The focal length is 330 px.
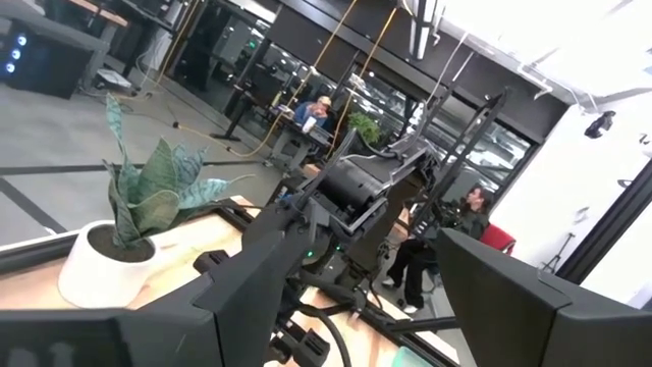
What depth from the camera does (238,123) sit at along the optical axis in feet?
15.479

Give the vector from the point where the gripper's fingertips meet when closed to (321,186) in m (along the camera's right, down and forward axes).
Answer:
(-0.019, -0.020, 0.256)

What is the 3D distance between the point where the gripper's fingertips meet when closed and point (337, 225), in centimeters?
22.2

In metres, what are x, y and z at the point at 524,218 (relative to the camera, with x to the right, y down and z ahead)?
(2.423, 0.397, 4.078)

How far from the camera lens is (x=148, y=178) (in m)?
0.394

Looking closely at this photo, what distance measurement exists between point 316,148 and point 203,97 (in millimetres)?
2072

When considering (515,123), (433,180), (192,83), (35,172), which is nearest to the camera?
(433,180)

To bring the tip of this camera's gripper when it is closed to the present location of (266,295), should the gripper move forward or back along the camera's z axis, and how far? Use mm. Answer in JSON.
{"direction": "back", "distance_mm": 26}

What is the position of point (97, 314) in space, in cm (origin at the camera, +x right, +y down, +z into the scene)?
(-2.5, 1.4, 3.5)

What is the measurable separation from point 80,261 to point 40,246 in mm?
77

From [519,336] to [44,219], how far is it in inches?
84.78

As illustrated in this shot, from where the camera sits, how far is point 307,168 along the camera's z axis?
217.7 cm

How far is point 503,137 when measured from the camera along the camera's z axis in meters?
4.321

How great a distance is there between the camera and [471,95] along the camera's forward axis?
14.284ft

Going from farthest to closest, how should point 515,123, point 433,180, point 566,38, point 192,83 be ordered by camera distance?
point 192,83
point 515,123
point 566,38
point 433,180

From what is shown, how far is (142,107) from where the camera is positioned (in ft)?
12.521

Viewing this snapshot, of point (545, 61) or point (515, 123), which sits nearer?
point (545, 61)

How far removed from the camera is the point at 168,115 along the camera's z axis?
4114 millimetres

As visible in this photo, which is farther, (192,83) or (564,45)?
(192,83)

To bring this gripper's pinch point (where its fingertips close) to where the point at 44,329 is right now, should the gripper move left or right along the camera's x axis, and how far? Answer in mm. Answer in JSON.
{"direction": "left", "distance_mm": 41}

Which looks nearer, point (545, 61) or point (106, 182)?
point (106, 182)

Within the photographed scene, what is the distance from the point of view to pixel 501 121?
431.6 cm

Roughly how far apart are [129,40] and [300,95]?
2126 millimetres

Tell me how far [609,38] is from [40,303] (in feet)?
14.194

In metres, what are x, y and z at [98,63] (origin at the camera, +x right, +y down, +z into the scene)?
(-2.300, -1.223, 3.247)

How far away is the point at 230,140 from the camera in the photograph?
4.611 metres

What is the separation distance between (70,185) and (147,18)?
2.589m
